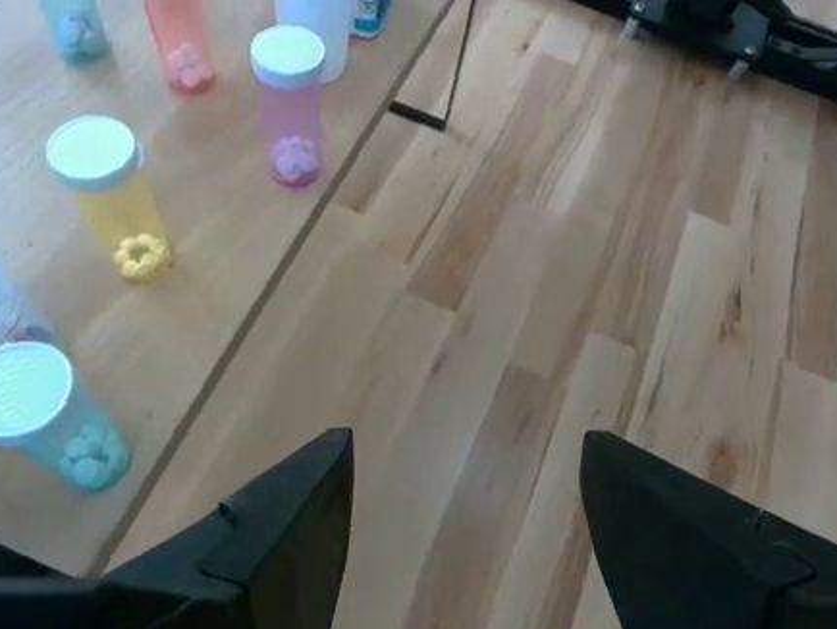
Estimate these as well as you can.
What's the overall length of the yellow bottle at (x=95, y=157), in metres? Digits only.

0.062

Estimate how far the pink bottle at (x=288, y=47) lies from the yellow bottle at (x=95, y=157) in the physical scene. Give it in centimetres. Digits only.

8.0

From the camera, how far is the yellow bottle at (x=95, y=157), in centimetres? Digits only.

19.2

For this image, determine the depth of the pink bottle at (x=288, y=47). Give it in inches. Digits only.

8.9

